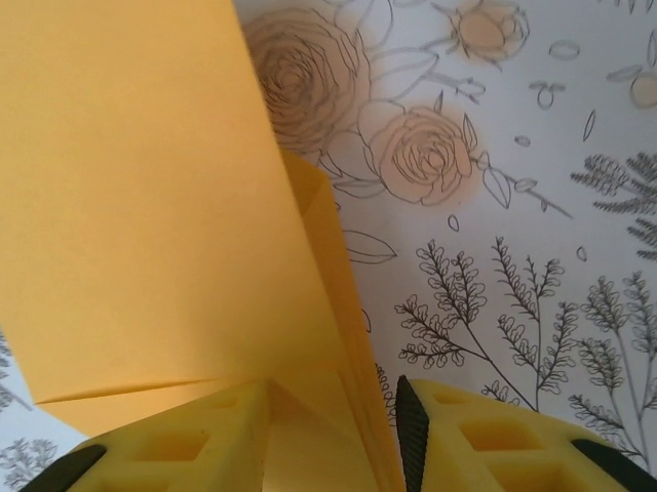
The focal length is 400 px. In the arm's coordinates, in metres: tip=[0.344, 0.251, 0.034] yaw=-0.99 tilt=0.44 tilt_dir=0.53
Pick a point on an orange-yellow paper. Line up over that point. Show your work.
Orange-yellow paper: pixel (165, 269)
Going straight down, the gripper lands at: (336, 398)
Offset right in the picture ≈ -0.038 m
Offset up in the picture ≈ 0.032 m
Picture right, in the arm's axes = (cos(yaw), sin(yaw)) = (cos(-0.99), sin(-0.99)) = (0.549, -0.836)
Picture up, in the arm's axes = (-sin(yaw), cos(yaw)) = (0.836, 0.549)
Move = offset right × picture right + offset up × picture up = -0.038 × (0.549, -0.836) + 0.032 × (0.836, 0.549) = (0.006, 0.049) m
Goal = tip + move = (0.344, 0.251) + (0.006, 0.049) = (0.350, 0.300) m
Length of the move = √(0.006² + 0.049²) = 0.049 m
Lined up before moving (within 0.02 m)? 0.049 ≥ 0.02, so no
